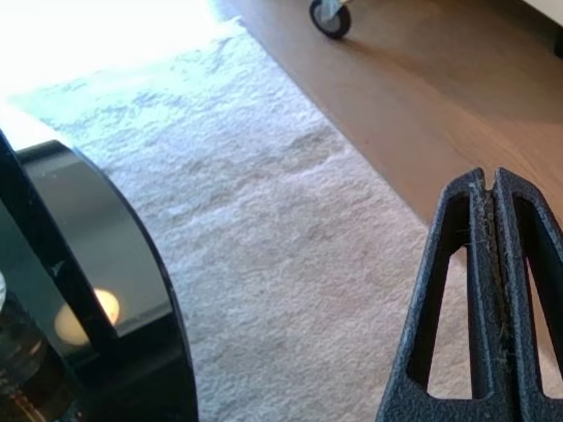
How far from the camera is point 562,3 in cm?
125.3

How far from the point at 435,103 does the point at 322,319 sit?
55.8cm

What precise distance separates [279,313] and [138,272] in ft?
1.762

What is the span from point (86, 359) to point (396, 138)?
907 millimetres

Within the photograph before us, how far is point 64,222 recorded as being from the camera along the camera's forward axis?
528 mm

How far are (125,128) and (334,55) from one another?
45.2cm

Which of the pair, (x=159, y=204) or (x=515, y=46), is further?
(x=515, y=46)

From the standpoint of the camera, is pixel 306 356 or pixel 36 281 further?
pixel 306 356

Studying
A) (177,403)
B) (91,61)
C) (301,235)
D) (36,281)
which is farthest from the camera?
(91,61)

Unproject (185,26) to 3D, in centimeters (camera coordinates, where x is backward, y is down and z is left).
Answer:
(-162.1, -41.5, 20.7)

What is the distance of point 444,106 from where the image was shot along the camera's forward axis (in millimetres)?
1312

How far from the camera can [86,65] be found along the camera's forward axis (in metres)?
1.539

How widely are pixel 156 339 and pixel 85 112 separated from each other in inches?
41.09

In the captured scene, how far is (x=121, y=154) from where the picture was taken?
51.36 inches

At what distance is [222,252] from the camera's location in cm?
110.2

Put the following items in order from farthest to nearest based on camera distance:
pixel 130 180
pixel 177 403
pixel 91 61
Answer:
pixel 91 61
pixel 130 180
pixel 177 403

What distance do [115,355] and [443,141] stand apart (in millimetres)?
916

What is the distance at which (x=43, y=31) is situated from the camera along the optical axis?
1660 millimetres

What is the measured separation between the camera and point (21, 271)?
0.501m

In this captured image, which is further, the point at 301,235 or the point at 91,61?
the point at 91,61

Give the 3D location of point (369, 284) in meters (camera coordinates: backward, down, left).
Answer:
(-1.015, 0.112, -0.133)

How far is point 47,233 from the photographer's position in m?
0.523

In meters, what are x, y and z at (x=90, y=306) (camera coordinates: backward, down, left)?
(-0.470, 0.063, 0.119)
